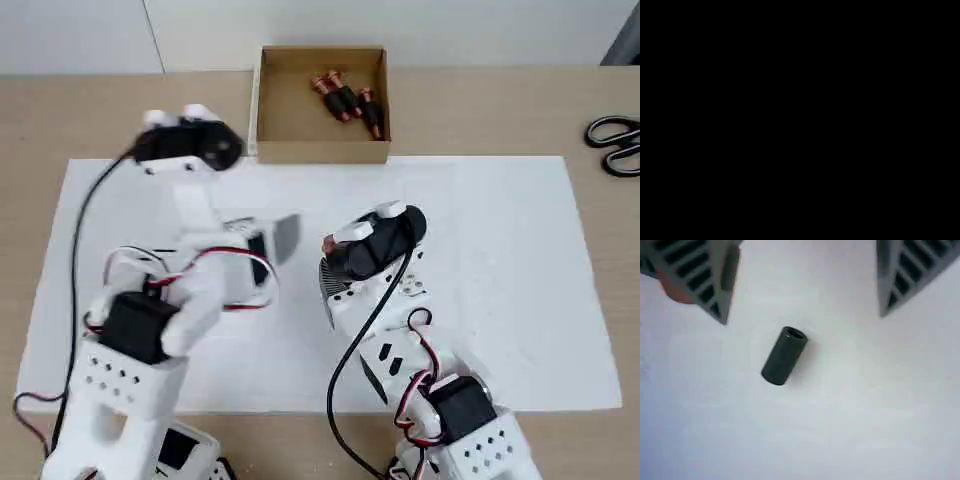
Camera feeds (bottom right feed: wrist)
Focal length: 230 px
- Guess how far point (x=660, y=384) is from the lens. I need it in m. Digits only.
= 0.237
